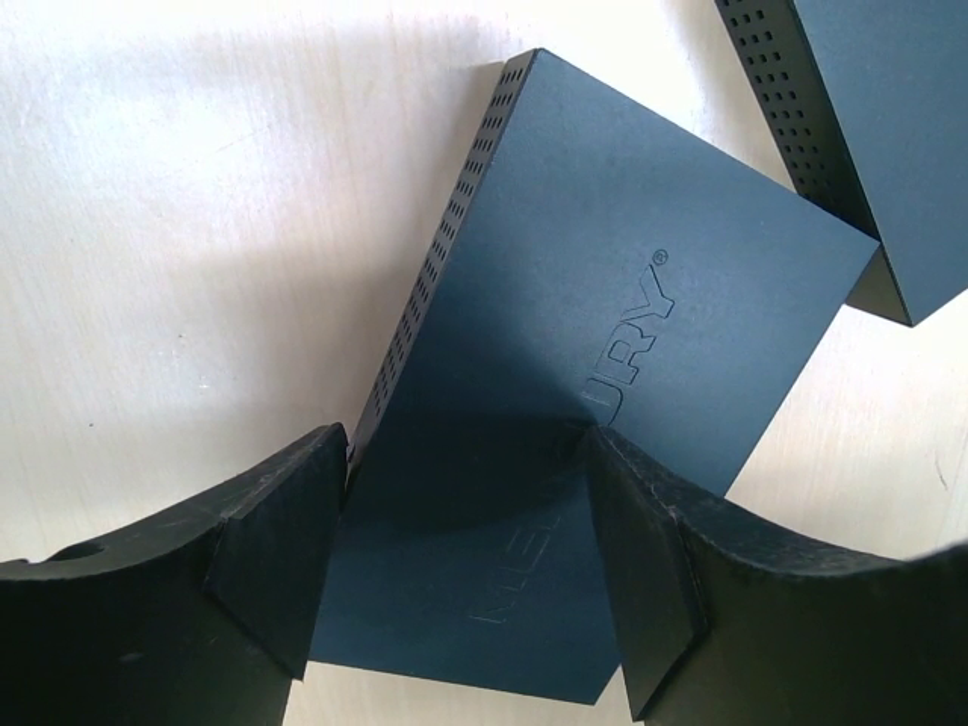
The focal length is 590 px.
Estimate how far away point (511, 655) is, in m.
0.167
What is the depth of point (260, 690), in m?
0.095
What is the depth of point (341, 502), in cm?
14.3
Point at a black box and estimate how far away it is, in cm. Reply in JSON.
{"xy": [620, 279], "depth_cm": 13.3}
